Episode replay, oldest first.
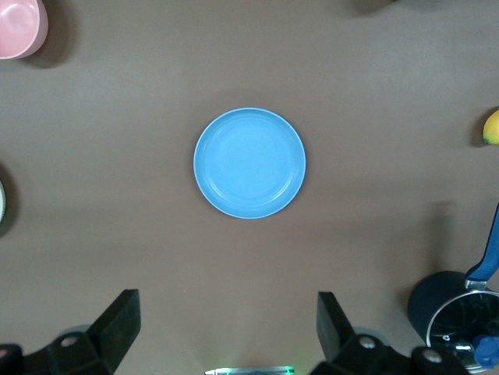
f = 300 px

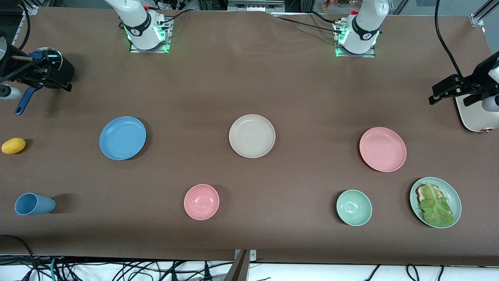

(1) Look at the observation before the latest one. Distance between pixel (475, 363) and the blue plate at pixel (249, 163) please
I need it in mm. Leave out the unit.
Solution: 545
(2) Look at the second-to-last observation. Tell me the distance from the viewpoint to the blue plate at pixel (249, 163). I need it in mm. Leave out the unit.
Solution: 551
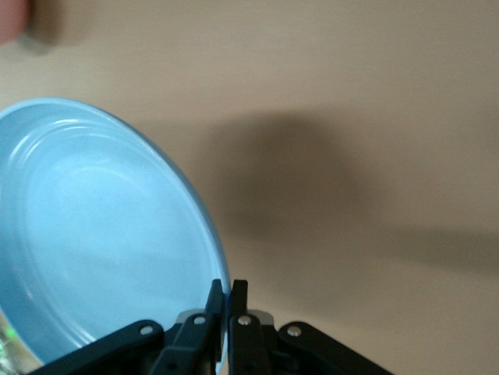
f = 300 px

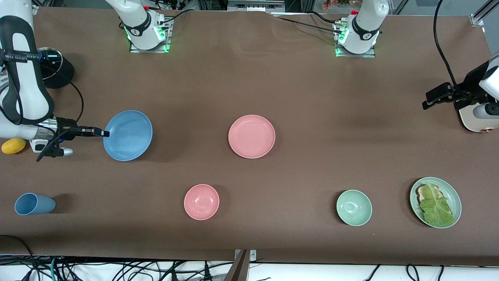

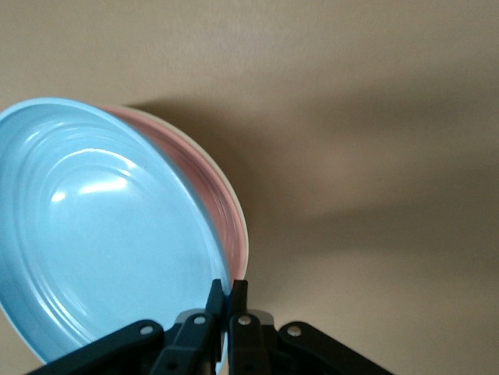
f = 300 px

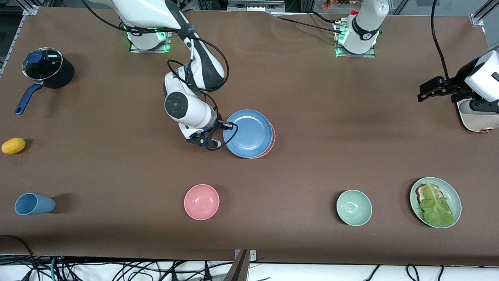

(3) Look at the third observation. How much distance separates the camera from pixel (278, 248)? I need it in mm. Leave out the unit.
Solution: 297
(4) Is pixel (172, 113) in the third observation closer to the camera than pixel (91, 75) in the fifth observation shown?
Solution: Nope.
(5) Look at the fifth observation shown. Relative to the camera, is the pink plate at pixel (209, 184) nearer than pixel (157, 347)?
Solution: Nope.
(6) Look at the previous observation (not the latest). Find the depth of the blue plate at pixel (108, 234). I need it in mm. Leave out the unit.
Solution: 185
